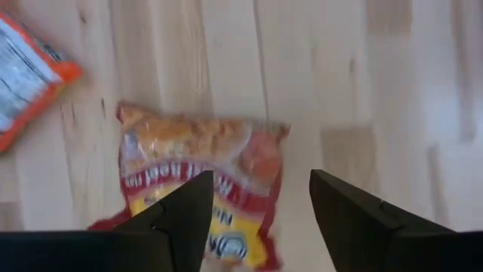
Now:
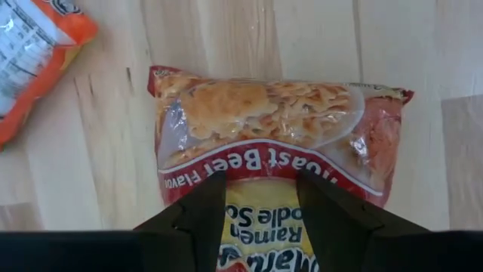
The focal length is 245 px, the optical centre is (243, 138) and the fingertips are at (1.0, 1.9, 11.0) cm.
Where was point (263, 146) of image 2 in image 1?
[184, 161]
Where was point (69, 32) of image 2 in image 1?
[60, 74]
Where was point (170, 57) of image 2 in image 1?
[134, 93]
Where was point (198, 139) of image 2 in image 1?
[144, 154]
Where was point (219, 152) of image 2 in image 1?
[156, 163]
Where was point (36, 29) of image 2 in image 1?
[36, 72]
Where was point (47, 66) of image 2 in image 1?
[42, 97]
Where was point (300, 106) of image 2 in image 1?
[210, 137]
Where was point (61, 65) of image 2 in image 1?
[52, 96]
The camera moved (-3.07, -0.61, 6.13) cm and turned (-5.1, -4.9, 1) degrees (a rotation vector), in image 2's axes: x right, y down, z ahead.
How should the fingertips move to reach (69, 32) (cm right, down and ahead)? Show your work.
In image 1: (60, 74)
Lens distortion: small
With the camera's turn undone = (60, 74) rotated by (5.1, 4.9, -1) degrees = (85, 58)
Shift in y = 58 - 32 = 26 px
Pixels from centre = 58 - 138 = -80 px
Depth = (focal length × move down - pixels from centre × move ahead) / shift = (245 × (-0.61) - (-80) × 6.13) / 26 = (-149.45 - (-490.4)) / 26 = 340.95 / 26 = 13.1 cm
Right of the camera = (x - centre x) × depth / focal length = (69 - 243) × 13.1 / 245 = -9.3 cm
Down from the camera = (y - centre y) × depth / focal length = (32 - 138) × 13.1 / 245 = -5.7 cm
Offset = (right, down, depth) - fingertips = (-9.3, -5.7, 13.1) - (1.0, 1.9, 11.0) = (-10.3, -7.6, 2.1) cm
Would closing now pinch that exact spot? no
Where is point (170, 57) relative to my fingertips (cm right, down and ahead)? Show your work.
In image 1: (134, 93)
Lens distortion: small
With the camera's turn undone = (134, 93) rotated by (5.1, 4.9, -1) degrees = (155, 74)
Shift in y = 74 - 57 = 17 px
Pixels from centre = 74 - 138 = -64 px
Depth = (focal length × move down - pixels from centre × move ahead) / shift = (245 × (-0.61) - (-64) × 6.13) / 17 = (-149.45 - (-392.32)) / 17 = 242.87 / 17 = 14.3 cm
Right of the camera = (x - centre x) × depth / focal length = (170 - 243) × 14.3 / 245 = -4.3 cm
Down from the camera = (y - centre y) × depth / focal length = (57 - 138) × 14.3 / 245 = -4.7 cm
Offset = (right, down, depth) - fingertips = (-4.3, -4.7, 14.3) - (1.0, 1.9, 11.0) = (-5.3, -6.6, 3.3) cm
Would closing now pinch that exact spot? no
